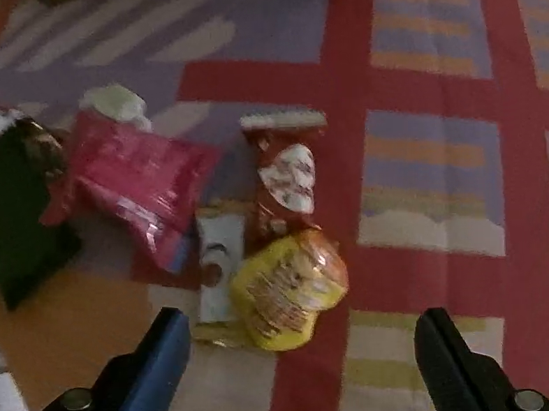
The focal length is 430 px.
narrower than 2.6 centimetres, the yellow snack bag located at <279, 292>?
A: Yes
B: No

B: No

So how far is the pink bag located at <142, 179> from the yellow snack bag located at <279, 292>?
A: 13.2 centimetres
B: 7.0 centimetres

B: 7.0 centimetres

